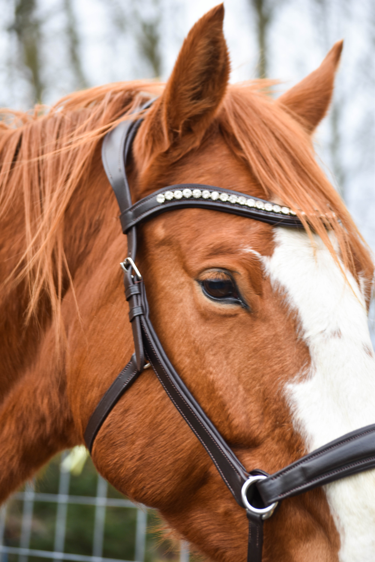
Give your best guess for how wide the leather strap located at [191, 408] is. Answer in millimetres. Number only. 20
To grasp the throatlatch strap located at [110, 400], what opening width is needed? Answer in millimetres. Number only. 16
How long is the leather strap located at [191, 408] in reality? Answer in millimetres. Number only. 253
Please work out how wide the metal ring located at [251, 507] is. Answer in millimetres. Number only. 43
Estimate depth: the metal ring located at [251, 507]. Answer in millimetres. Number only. 578
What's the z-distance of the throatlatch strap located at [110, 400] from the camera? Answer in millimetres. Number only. 654
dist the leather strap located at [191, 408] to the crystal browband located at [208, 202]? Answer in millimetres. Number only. 221
